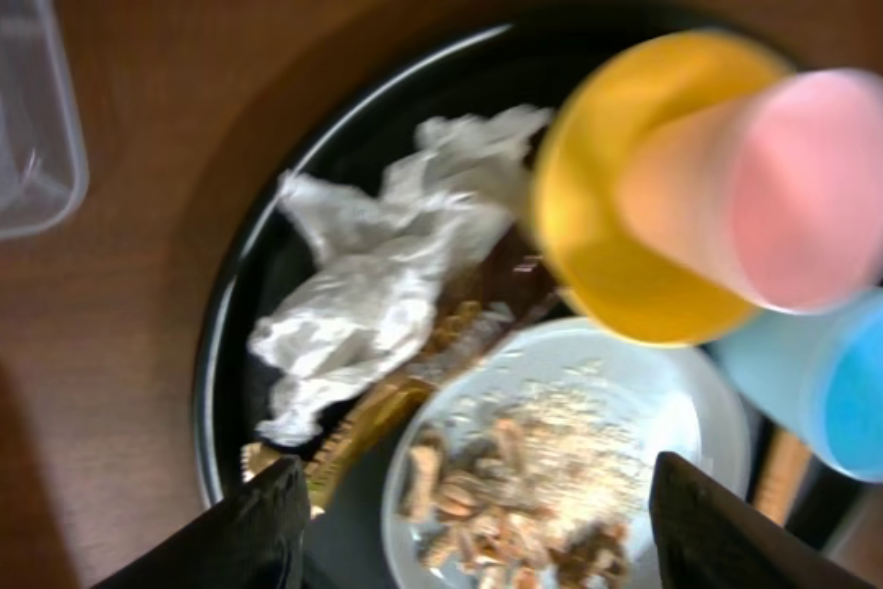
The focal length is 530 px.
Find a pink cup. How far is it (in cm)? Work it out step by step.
Position in the image: (770, 187)
Endpoints: (743, 98), (821, 310)
Size in pixels = sqrt((821 - 743)^2 + (310 - 98)^2) = 226 px
Actual size: about 7.6 cm
Distance from the camera = focal length * actual size / size in pixels = 530 * 7.6 / 226 = 17.8 cm
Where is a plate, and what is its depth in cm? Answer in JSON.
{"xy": [658, 391], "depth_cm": 27.3}
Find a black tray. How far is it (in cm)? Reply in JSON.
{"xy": [524, 59], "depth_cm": 22.5}
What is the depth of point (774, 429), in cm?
30.0
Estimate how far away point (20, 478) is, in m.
0.221
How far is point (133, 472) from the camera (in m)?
0.231
